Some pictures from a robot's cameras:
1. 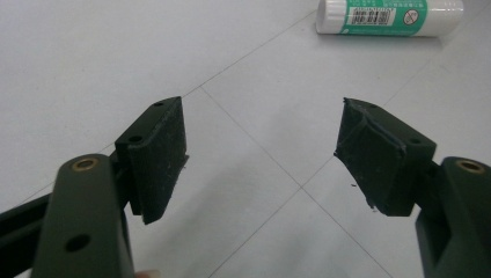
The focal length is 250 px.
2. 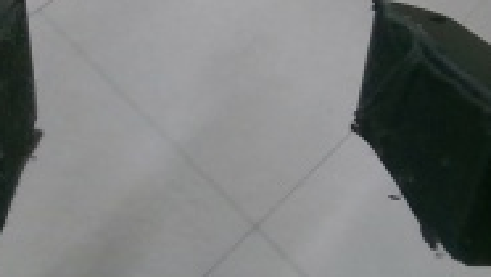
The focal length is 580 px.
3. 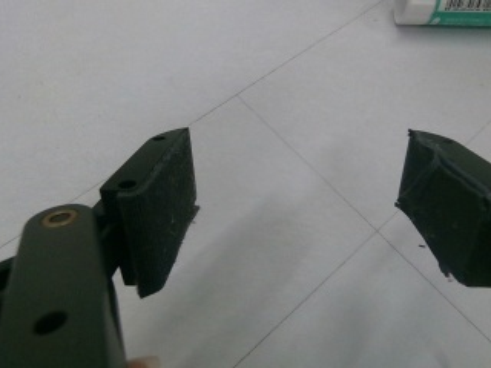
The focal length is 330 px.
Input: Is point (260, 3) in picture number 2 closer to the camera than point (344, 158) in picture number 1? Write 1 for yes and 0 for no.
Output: 0
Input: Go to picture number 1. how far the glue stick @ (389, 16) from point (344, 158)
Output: around 5.1 inches
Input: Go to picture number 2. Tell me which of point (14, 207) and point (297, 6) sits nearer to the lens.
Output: point (14, 207)
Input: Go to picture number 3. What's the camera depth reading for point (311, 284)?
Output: around 4.9 inches
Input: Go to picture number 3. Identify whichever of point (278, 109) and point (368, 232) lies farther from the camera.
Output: point (278, 109)
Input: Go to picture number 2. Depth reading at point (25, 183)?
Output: around 5.7 inches
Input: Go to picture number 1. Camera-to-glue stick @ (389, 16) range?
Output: around 6.8 inches
